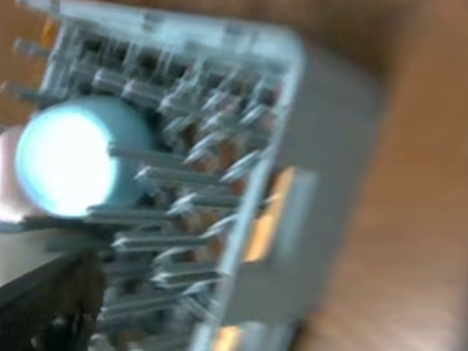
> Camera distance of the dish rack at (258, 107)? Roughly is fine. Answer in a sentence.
The photo places the dish rack at a depth of 33 cm.
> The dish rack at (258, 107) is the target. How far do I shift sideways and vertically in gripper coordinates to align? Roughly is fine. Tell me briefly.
Move 3 cm left and 4 cm down.
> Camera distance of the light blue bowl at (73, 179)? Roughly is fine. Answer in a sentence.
The photo places the light blue bowl at a depth of 34 cm.
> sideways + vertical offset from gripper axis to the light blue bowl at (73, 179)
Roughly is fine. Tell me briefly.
You'd move 19 cm left and 10 cm down.
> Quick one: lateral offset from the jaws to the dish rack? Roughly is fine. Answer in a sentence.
The off-center distance of the dish rack from the gripper centerline is 3 cm left.
